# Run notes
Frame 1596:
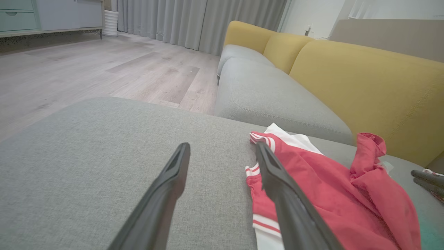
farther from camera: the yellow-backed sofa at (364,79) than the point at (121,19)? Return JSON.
{"result": false}

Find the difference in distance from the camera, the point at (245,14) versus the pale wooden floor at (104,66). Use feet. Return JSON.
{"result_ft": 5.3}

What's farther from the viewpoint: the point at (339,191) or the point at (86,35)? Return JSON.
{"result": "point at (86,35)"}

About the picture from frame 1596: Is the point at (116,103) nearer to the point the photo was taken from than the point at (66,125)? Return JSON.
{"result": false}

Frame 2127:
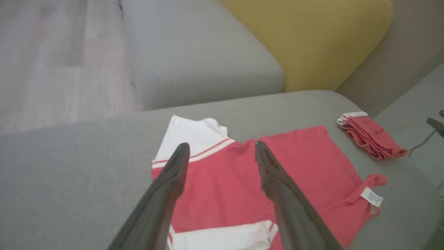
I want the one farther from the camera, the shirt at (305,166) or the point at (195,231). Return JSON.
{"result": "shirt at (305,166)"}

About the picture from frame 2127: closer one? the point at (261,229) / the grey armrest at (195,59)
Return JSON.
{"result": "point at (261,229)"}

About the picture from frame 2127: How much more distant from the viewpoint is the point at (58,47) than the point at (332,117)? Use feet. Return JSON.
{"result_ft": 1.5}

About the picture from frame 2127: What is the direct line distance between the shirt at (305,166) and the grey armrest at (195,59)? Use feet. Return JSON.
{"result_ft": 1.5}

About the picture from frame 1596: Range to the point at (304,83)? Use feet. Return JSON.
{"result_ft": 4.2}

